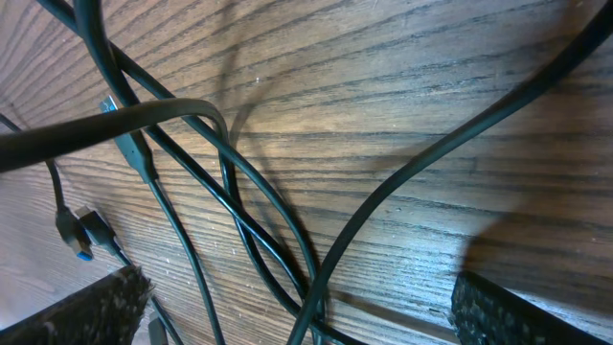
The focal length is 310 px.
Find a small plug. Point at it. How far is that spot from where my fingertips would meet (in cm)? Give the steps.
Where the fingertips would meet: at (303, 285), depth ≈ 9.5 cm
Small plug: at (71, 229), depth ≈ 21.7 cm
Ahead = object depth − fingertip depth = 21.7 − 9.5 = 12.2 cm
Right of the fingertips ≈ -16.3 cm
Down from the fingertips ≈ 0.6 cm
Straight-line distance = √(ahead² + right² + down²) = √(12.2² + (-16.3)² + 0.6²) = 20.4 cm
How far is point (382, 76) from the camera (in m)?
0.094
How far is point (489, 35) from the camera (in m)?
0.078
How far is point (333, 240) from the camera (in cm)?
12.3
